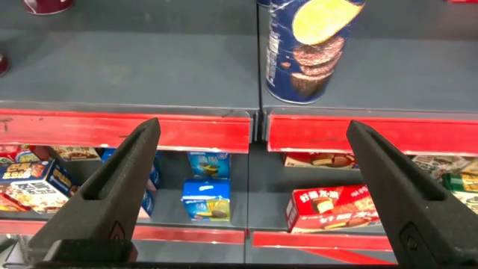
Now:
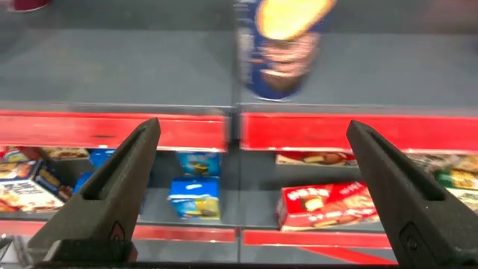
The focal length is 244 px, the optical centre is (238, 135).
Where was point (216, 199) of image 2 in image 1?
[228, 200]
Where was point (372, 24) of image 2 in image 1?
[388, 29]
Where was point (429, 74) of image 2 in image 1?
[447, 78]
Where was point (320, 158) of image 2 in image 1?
[329, 160]
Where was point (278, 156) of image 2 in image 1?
[287, 158]
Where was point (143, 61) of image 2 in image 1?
[167, 64]
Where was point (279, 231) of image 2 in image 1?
[289, 233]
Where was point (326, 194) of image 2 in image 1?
[336, 196]
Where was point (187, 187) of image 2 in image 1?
[199, 189]
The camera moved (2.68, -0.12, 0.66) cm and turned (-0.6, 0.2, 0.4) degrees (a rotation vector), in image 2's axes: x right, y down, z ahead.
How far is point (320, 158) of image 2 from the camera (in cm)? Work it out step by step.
Match in image 1: (329, 160)
Lens distortion: small
Without the rotation = (329, 160) rotated by (0.6, -0.2, -0.4) degrees = (328, 157)
Disparity in x = 328 - 320 = 8 px, too small to triangulate
Estimated depth ≈ 75.1 cm
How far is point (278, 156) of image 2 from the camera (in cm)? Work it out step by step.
Match in image 1: (287, 158)
Lens distortion: small
Without the rotation = (287, 158) rotated by (0.6, -0.2, -0.4) degrees = (286, 155)
Disparity in x = 286 - 278 = 8 px, too small to triangulate
Estimated depth ≈ 76.6 cm
